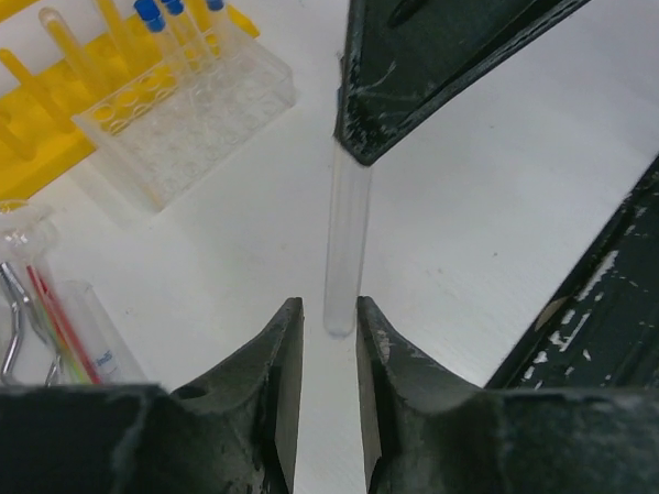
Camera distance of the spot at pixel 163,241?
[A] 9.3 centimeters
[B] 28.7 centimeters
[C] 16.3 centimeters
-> B
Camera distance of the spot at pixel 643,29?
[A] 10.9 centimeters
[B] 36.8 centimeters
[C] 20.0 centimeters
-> B
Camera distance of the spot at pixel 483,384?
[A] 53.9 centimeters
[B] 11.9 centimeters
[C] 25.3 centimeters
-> C
